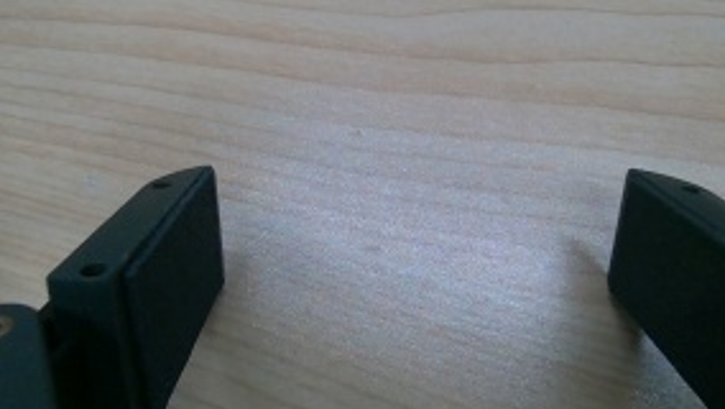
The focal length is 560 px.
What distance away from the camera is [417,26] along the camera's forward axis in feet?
0.423

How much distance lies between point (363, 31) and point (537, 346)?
0.078 meters

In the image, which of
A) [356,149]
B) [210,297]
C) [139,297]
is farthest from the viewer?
[356,149]

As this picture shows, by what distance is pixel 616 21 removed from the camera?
0.424ft

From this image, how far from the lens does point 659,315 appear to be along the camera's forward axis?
0.080 m

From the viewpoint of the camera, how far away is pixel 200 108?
4.69 inches

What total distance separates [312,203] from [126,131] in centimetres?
4.3

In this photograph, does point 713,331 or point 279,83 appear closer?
point 713,331

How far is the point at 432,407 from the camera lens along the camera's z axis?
0.092 metres

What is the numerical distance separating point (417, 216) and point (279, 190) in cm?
2.8

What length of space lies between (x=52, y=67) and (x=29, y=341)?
9.0 centimetres

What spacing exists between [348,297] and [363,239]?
0.012 meters

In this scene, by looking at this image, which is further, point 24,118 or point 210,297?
point 24,118

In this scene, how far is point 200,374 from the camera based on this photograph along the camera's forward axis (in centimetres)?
9.5

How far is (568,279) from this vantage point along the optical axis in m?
0.102

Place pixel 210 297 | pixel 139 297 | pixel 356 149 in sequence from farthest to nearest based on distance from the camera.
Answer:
1. pixel 356 149
2. pixel 210 297
3. pixel 139 297

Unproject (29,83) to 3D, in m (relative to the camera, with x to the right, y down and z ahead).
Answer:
(-0.074, -0.027, 0.122)

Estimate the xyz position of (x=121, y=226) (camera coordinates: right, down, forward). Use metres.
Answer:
(-0.029, 0.003, 0.066)

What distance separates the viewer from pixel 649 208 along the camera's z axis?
8.0cm

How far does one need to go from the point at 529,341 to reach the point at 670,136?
55 millimetres

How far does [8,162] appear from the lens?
0.114m

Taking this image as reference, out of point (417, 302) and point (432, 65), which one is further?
point (432, 65)

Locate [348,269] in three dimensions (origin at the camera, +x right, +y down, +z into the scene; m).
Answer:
(-0.002, 0.012, 0.103)
